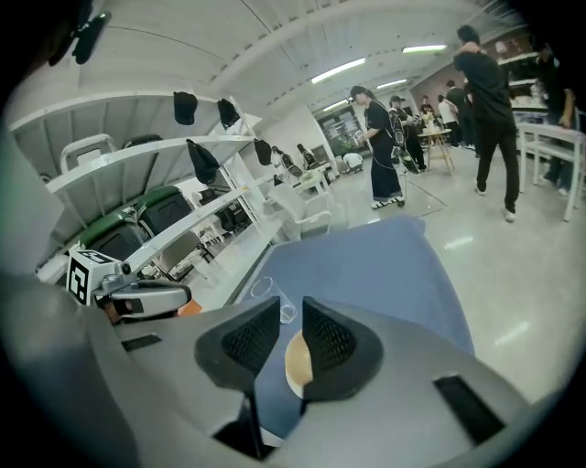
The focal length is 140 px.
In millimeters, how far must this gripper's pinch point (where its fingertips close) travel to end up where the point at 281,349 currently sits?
276

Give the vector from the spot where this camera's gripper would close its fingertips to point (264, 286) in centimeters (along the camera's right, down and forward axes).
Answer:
(-6.5, 8.2, 20.6)

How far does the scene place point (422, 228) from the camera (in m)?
0.344

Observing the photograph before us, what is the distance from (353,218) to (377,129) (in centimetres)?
118.2

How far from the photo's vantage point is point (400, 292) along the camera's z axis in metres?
0.241

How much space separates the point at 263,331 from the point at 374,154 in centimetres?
197.8

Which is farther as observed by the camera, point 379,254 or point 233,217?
point 233,217

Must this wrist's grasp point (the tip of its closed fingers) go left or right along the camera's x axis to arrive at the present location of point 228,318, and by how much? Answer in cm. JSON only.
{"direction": "left", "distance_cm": 2.7}

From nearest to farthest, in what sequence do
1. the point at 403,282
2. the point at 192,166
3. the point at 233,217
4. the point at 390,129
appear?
1. the point at 403,282
2. the point at 192,166
3. the point at 390,129
4. the point at 233,217

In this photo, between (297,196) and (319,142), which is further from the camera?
(319,142)

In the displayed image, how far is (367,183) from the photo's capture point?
111.38 inches

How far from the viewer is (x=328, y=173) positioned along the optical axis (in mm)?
4556

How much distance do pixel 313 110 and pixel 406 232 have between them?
561.8cm

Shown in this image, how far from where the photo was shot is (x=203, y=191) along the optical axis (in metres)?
2.026

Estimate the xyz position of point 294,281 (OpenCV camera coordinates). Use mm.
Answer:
(0, 173, 443)

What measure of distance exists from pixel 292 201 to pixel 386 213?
124.8cm

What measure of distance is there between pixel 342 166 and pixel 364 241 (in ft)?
17.343

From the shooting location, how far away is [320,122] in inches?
164.35

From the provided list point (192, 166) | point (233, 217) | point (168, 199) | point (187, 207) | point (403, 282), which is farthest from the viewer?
point (233, 217)

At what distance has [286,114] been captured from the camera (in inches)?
151.32

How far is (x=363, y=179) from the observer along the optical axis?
10.283 ft

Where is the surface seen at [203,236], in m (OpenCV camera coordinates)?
(-2.665, 0.173, 3.632)

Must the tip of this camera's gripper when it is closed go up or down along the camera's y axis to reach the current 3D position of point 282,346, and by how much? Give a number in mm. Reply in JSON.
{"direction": "down", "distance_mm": 223}

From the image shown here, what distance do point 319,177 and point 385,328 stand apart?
5.550ft

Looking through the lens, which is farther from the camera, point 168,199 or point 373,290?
point 168,199

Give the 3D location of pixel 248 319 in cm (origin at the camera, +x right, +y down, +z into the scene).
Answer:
(-2.5, 5.0, 6.7)

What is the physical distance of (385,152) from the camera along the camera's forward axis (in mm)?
1340
